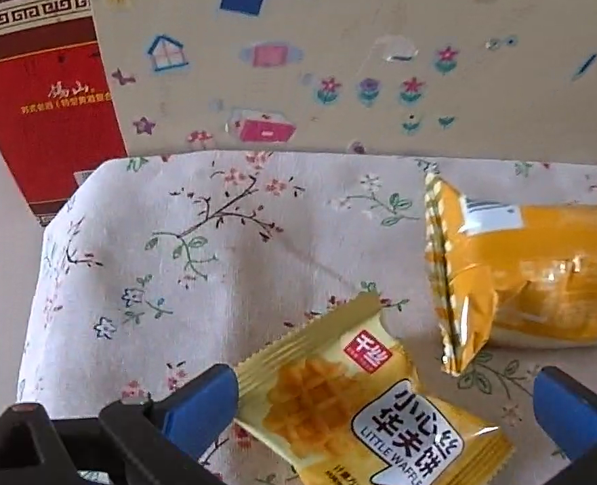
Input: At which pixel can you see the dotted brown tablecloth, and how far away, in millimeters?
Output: dotted brown tablecloth not visible
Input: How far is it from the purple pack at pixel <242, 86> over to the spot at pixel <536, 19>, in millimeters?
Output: no purple pack in this image
Input: Give the pixel coordinates of the floral tablecloth.
Output: <176, 259>
Input: How far away does the spot at pixel <500, 53> sit from the point where this was shot, in millimeters?
Output: 201
